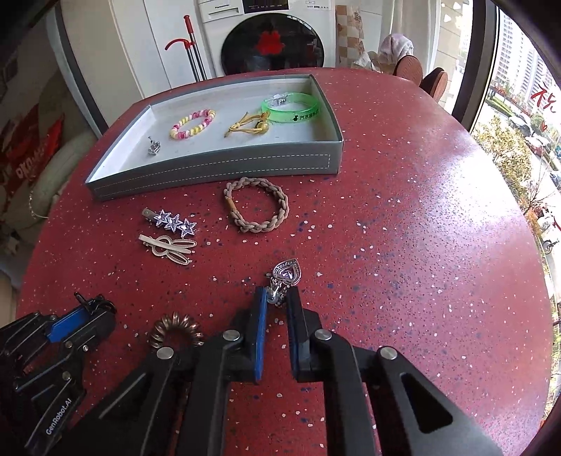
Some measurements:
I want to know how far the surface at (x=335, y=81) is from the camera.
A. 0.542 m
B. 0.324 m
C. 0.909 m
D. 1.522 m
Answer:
B
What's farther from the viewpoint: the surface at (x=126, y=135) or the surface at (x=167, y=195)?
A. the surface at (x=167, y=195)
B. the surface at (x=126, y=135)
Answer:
B
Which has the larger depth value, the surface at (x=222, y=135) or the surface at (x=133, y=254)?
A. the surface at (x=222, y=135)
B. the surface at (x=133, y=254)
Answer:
A
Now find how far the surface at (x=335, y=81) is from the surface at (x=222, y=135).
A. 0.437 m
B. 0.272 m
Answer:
B
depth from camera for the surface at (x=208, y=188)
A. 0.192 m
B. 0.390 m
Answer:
A
